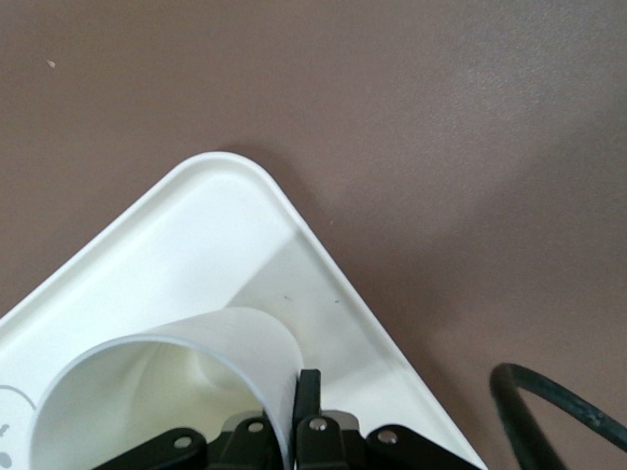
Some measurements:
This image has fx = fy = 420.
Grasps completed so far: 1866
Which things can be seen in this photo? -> A white cup, a white tray, black gripper fingers and a dark cable are in view on a brown surface.
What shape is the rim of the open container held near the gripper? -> Round
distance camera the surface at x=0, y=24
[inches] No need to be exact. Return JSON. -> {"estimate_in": 8}
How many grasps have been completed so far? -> So far, 1866 grasps have been completed.
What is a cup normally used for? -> Holding drinks
